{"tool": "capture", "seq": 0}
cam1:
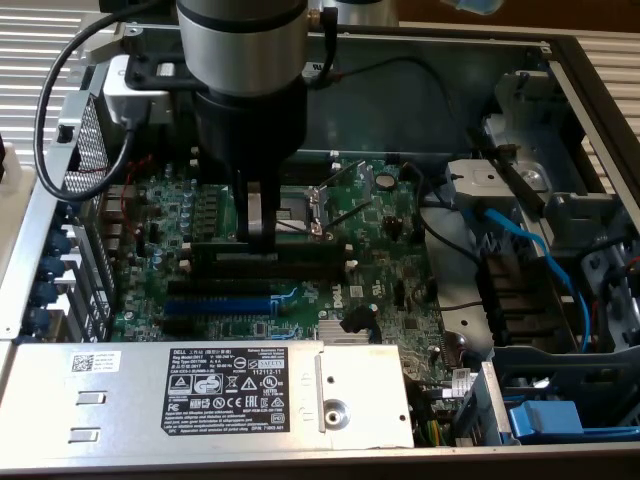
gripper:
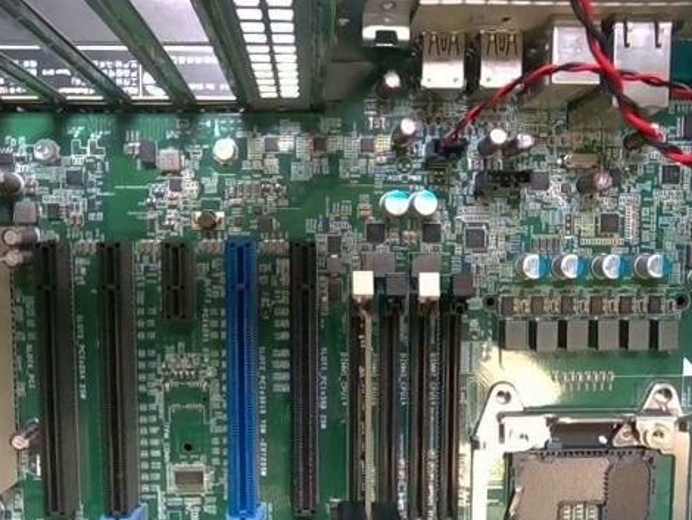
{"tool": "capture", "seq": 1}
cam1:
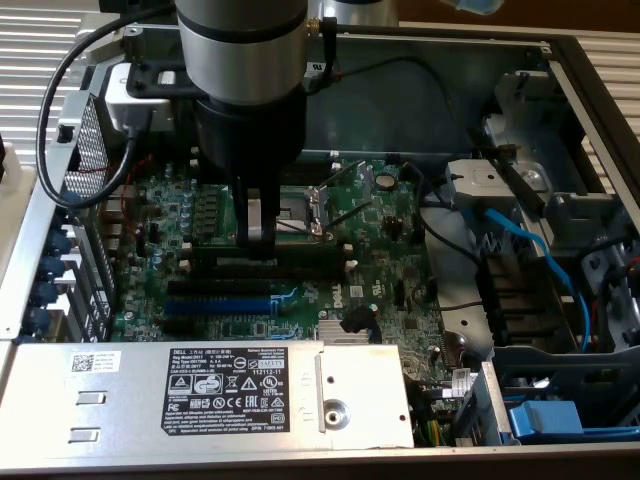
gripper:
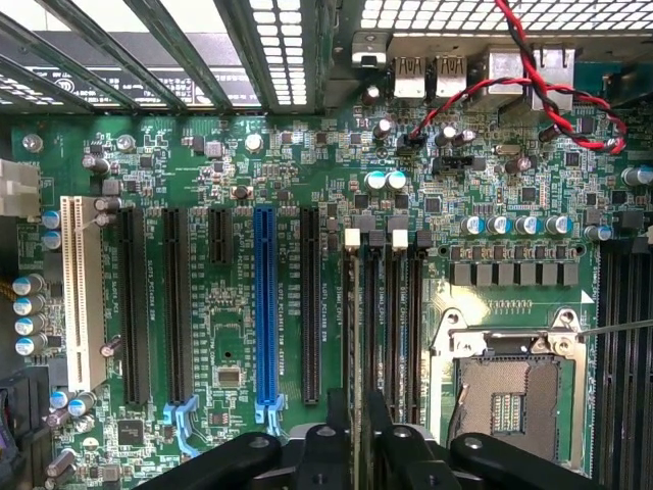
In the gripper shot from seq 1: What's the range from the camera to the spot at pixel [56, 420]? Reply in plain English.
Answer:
Roughly 181 mm.
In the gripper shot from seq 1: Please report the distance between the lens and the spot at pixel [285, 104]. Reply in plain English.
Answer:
That's 171 mm.
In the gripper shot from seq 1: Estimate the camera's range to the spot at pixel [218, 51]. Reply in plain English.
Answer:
Looks like 184 mm.
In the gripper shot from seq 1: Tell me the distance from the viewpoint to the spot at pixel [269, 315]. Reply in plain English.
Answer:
Somewhere near 184 mm.
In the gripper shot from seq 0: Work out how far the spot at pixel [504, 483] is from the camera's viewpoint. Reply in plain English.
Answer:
Its depth is about 197 mm.
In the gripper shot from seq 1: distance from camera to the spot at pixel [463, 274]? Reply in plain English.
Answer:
187 mm from the camera.
